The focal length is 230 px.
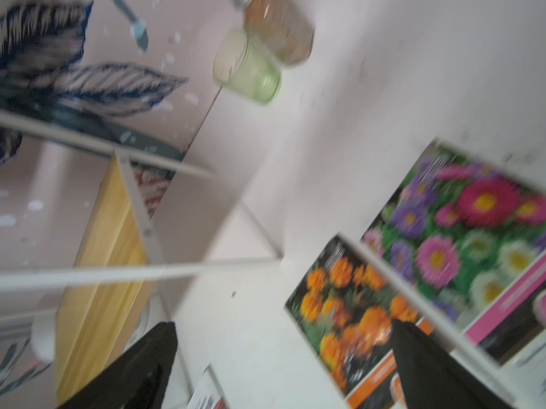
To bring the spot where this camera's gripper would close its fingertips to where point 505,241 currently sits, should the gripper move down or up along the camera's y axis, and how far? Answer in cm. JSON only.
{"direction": "up", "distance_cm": 2.4}

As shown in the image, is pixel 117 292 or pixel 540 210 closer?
pixel 540 210

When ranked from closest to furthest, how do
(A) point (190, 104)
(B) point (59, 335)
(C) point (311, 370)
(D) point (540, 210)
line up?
(D) point (540, 210) → (C) point (311, 370) → (B) point (59, 335) → (A) point (190, 104)

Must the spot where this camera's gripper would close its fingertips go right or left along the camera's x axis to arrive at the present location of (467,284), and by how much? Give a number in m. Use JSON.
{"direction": "right", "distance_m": 0.153}

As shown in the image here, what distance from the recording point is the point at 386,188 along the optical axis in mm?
231

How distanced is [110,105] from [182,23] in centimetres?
20.3

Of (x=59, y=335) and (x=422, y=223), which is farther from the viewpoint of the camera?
(x=59, y=335)

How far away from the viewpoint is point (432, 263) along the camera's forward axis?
7.75 inches

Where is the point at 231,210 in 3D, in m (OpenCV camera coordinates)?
(-0.068, 0.008, 0.387)

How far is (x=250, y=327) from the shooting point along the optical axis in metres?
0.32

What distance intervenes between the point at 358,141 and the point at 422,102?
6.9 cm

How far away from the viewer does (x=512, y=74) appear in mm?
180

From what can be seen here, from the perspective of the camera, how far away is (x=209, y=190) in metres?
0.44

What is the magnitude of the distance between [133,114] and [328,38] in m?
0.41

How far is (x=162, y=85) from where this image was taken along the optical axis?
18.58 inches

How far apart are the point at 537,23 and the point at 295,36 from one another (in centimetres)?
22.7

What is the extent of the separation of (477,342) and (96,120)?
2.099 feet

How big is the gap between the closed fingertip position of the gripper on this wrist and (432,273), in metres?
0.17

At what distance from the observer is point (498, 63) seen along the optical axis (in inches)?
7.35

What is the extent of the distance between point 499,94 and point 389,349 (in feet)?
0.75

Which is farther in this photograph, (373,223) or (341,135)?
(341,135)

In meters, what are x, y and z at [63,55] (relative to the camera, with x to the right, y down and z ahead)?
(-0.346, -0.230, 0.392)

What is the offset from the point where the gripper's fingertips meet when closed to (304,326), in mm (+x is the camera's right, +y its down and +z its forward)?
(33, 82, 173)

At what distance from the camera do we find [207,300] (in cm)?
39.0

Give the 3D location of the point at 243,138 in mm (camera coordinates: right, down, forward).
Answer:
(-49, -106, 395)

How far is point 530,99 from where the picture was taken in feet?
0.56

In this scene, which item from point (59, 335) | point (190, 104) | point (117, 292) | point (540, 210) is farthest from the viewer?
point (190, 104)
